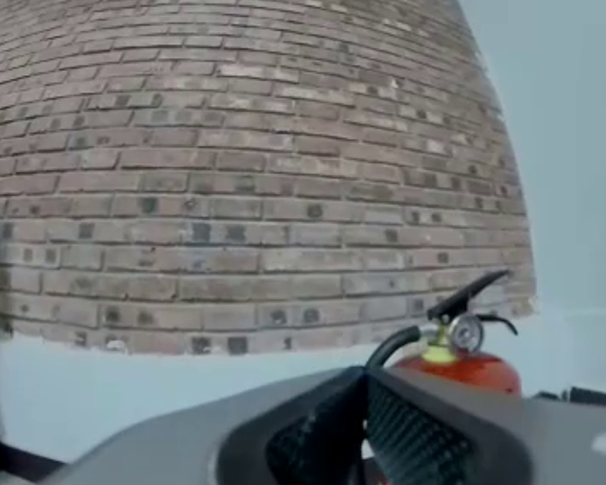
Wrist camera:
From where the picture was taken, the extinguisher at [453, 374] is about sixteen centimetres away.
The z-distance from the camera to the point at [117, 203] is fifty-four centimetres.
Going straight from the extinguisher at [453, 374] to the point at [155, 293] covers fifty-six centimetres.
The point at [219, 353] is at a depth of fifty-two centimetres.
